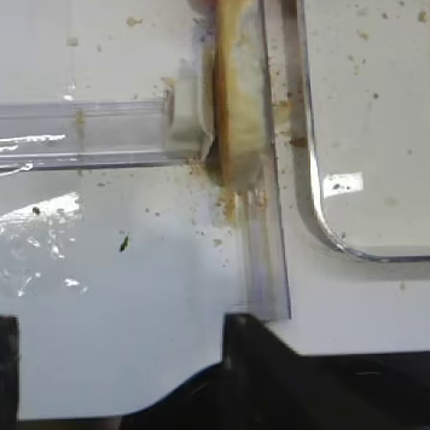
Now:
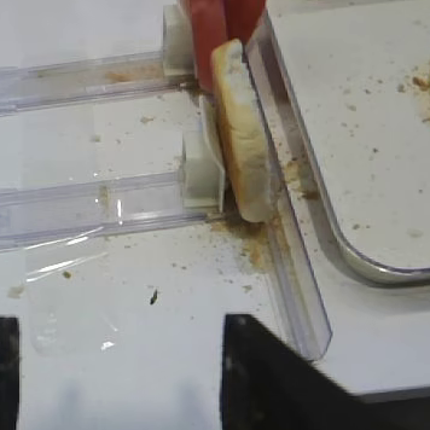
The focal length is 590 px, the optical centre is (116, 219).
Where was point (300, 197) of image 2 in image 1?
[287, 142]
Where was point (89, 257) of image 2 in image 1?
[60, 193]
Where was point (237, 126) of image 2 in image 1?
[236, 115]
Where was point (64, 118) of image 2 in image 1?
[38, 8]
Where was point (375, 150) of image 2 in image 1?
[375, 95]
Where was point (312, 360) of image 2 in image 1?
[266, 321]
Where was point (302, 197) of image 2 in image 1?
[289, 143]
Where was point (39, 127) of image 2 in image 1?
[8, 17]
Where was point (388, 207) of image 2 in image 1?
[373, 166]
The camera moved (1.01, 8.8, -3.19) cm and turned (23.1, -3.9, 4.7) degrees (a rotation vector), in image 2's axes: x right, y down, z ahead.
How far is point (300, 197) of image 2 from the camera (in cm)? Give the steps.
In image 1: (287, 142)
Lens distortion: small
Without the rotation = (287, 142) rotated by (-23.1, 3.9, -4.7) degrees = (340, 369)
Shift in y = 369 - 197 = 172 px
Pixels from centre = 369 - 219 = 150 px
Depth = (focal length * move down - pixels from centre * move ahead) / shift = (590 * 8.8 - 150 * (-3.19)) / 172 = (5192 - (-478.5)) / 172 = 5670.5 / 172 = 33.0 cm
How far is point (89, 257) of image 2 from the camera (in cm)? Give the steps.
In image 1: (60, 193)
Lens distortion: small
Without the rotation = (60, 193) rotated by (-23.1, 3.9, -4.7) degrees = (107, 443)
Shift in y = 443 - 257 = 186 px
Pixels from centre = 443 - 219 = 224 px
Depth = (focal length * move down - pixels from centre * move ahead) / shift = (590 * 8.8 - 224 * (-3.19)) / 186 = (5192 - (-714.56)) / 186 = 5906.56 / 186 = 31.8 cm
